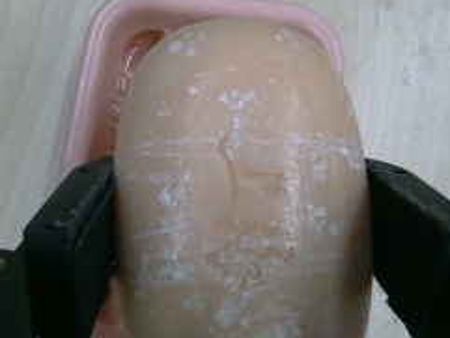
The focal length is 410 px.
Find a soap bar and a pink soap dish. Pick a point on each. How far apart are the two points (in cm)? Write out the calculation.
Soap bar: pixel (243, 254), depth ≈ 7.2 cm
Pink soap dish: pixel (144, 12), depth ≈ 13.4 cm
Offset across the image ≈ 7.1 cm
Depth offset = 13.4 − 7.2 = 6.2 cm
Distance = √(offset across the image² + depth offset²) = √(7.1² + 6.2²) = 9.4 cm
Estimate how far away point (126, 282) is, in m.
0.080
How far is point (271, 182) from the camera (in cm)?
7.4
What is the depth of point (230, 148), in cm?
7.5
